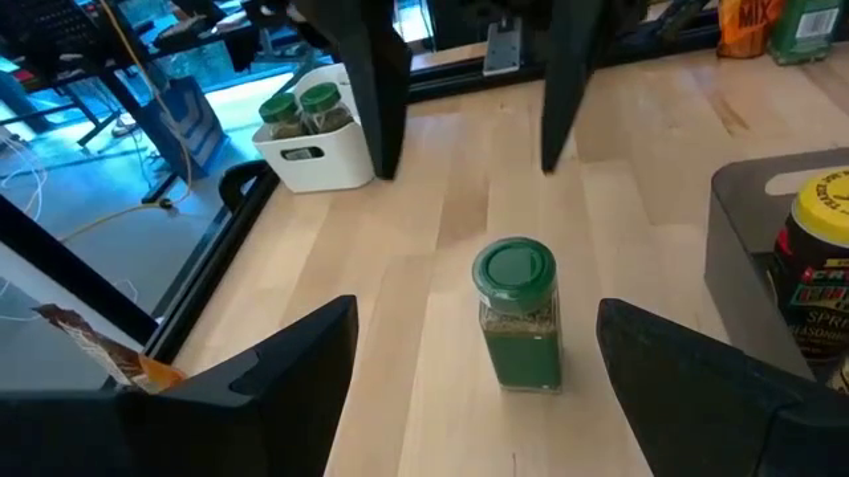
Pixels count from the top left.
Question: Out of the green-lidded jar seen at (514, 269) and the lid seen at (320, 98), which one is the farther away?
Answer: Between the green-lidded jar seen at (514, 269) and the lid seen at (320, 98), the object deeper in the scene is the lid.

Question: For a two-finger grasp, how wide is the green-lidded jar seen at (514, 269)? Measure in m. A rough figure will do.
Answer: The true width of the green-lidded jar seen at (514, 269) is 0.04 metres.

